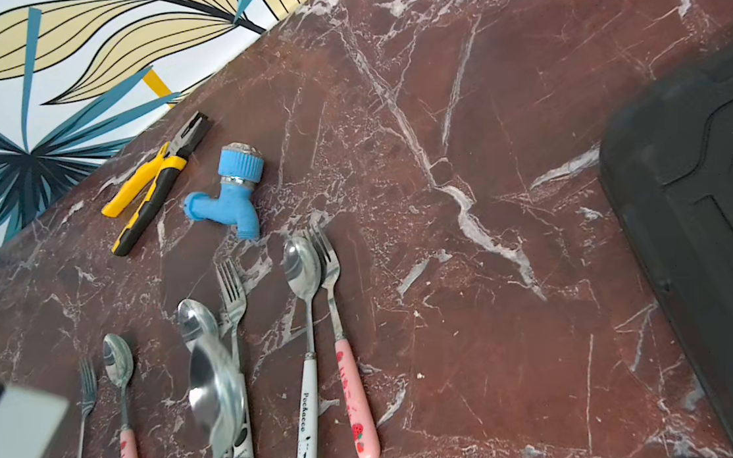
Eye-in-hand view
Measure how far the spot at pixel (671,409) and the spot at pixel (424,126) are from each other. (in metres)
Approximately 0.256 m.
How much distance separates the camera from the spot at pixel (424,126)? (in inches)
Maybe 14.3 in.
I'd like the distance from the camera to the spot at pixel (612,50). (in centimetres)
Roughly 28.3 cm.
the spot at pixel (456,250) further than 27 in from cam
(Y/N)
N
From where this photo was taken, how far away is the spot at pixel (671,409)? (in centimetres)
Estimated at 20.7 cm.
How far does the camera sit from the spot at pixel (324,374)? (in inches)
Maybe 13.9 in.
